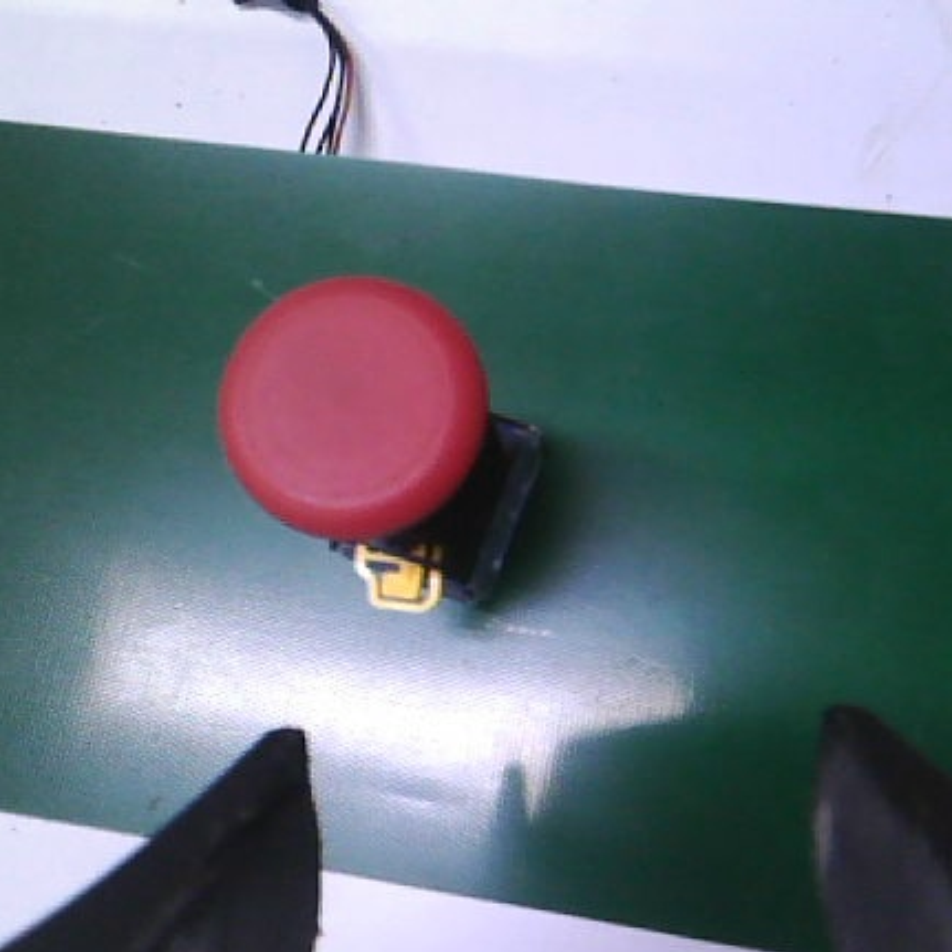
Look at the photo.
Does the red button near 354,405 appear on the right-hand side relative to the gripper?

no

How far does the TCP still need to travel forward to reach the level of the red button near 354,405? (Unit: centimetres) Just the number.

4.0

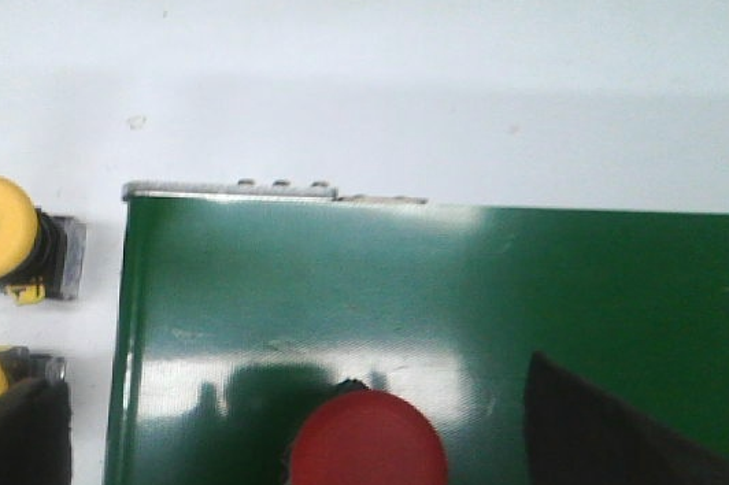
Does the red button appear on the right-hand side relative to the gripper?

yes

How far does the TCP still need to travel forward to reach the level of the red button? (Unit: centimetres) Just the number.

2.6

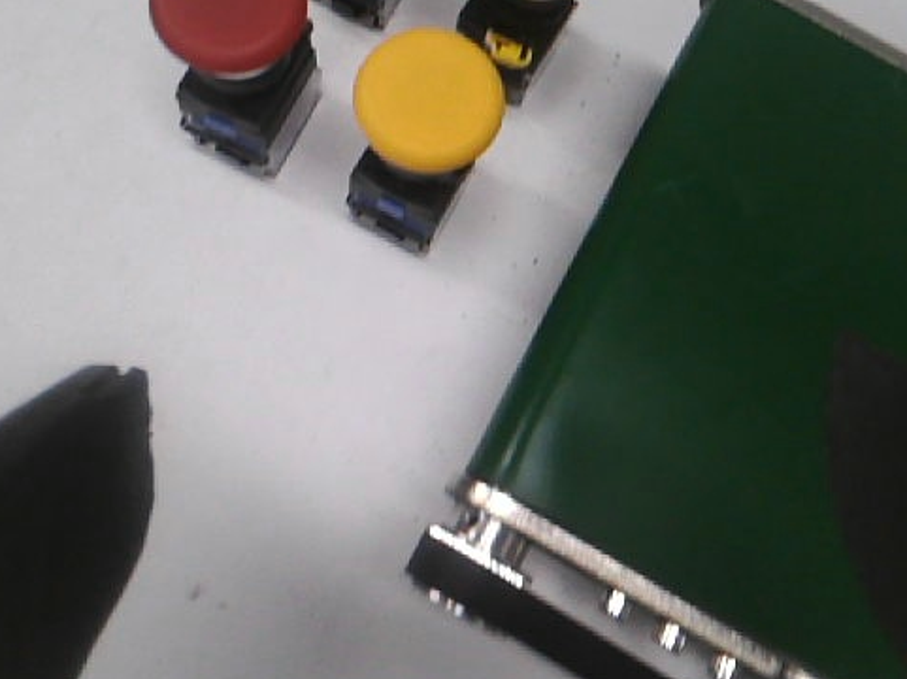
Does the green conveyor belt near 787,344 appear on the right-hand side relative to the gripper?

yes

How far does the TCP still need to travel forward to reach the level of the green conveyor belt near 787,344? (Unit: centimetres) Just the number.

10.7

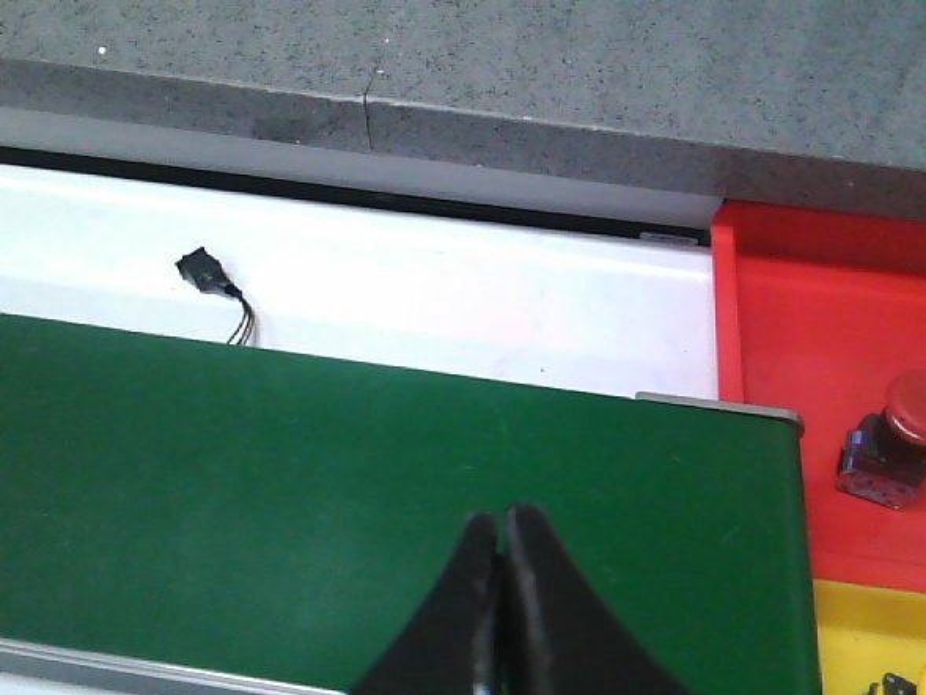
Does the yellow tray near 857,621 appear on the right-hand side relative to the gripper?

yes

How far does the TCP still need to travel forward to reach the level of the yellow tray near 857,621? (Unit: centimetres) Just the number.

19.8

